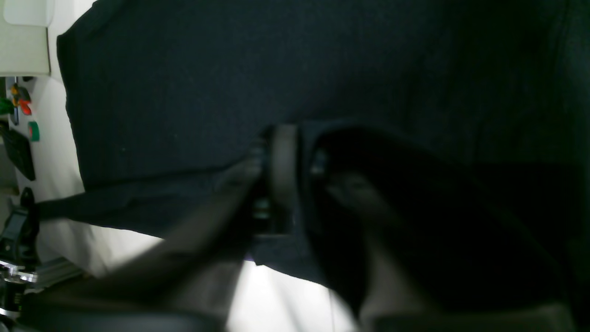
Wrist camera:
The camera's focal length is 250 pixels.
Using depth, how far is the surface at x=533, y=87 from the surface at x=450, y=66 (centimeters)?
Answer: 3.6
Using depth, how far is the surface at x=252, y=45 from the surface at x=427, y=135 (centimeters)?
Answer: 14.4
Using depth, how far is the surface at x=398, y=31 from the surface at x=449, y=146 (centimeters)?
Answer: 7.0
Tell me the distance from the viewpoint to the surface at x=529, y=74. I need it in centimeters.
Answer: 11.2
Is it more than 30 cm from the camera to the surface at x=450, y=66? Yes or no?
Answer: no
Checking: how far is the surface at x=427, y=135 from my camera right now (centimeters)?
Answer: 14.0
